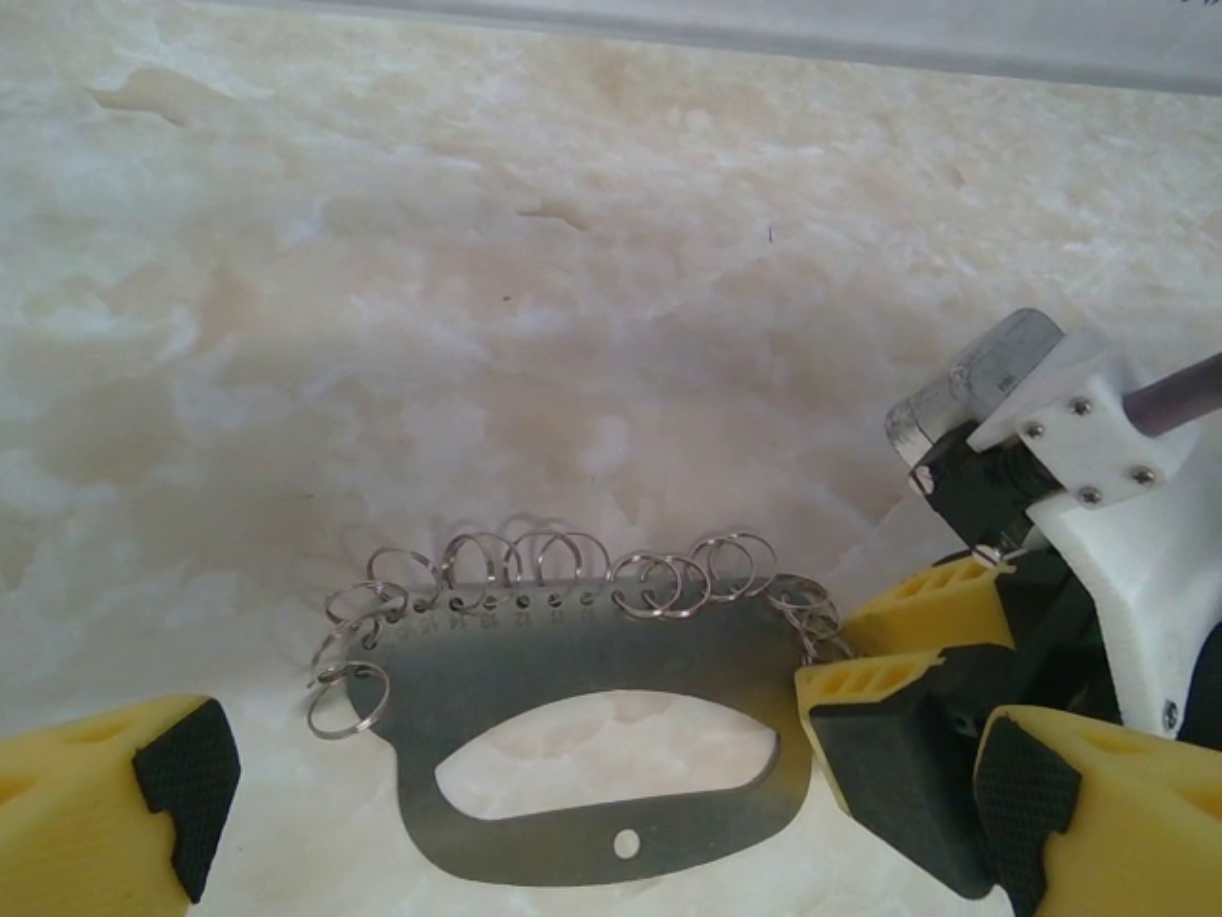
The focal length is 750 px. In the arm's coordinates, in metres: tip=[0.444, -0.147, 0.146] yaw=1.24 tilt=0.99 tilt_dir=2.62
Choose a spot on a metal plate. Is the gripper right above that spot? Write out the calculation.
Metal plate: pixel (468, 673)
Where the gripper would land: (464, 813)
Offset right in the image: about -0.002 m
Offset up in the image: about 0.037 m
Image right, in the arm's axes = (cos(yaw), sin(yaw)) = (cos(1.24), sin(1.24)) = (0.325, 0.946)
Image up, in the arm's axes = (-sin(yaw), cos(yaw)) = (-0.946, 0.325)
Move = offset right * image right + offset up * image up = -0.002 * (0.325, 0.946) + 0.037 * (-0.946, 0.325) = (-0.036, 0.010) m
Target = tip + move = (0.444, -0.147) + (-0.036, 0.010) = (0.408, -0.137) m
Distance to move = sqrt((-0.036)^2 + 0.010^2) = 0.037 m
Lined up (within 0.02 m)? 0.037 >= 0.02, so no
